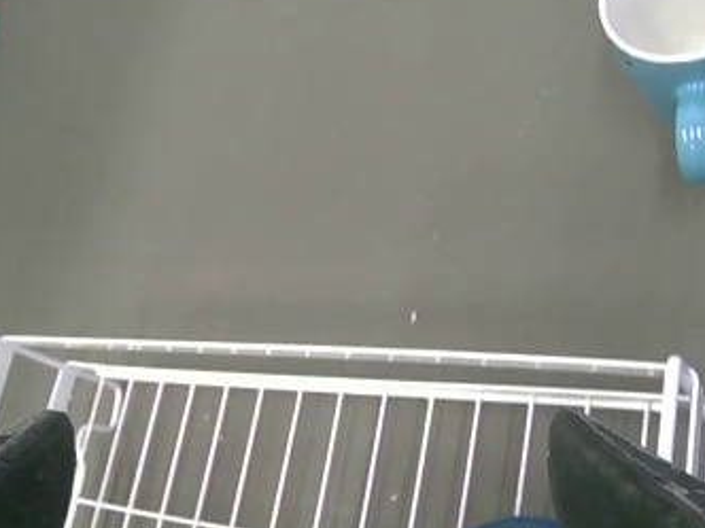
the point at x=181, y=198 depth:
63.3 centimeters.
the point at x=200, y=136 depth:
65.0 centimeters.
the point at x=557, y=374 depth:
44.4 centimeters.
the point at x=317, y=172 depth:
57.7 centimeters.
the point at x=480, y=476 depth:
44.1 centimeters.
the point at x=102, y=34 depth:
76.6 centimeters.
